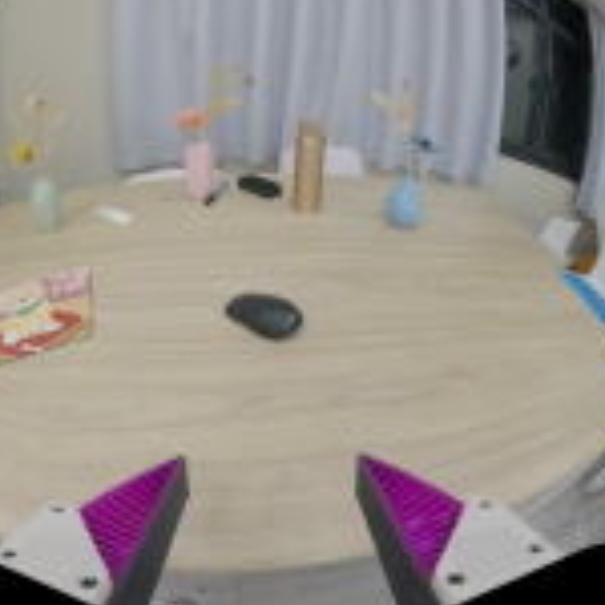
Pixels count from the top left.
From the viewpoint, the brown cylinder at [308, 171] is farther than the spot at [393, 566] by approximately 65.0 cm.
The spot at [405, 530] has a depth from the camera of 9.1 cm.
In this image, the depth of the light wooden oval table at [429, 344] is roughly 48.0 cm.
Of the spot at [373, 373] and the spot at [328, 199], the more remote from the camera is the spot at [328, 199].
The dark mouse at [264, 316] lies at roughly 44.8 cm from the camera.
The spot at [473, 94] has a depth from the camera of 127.1 cm.
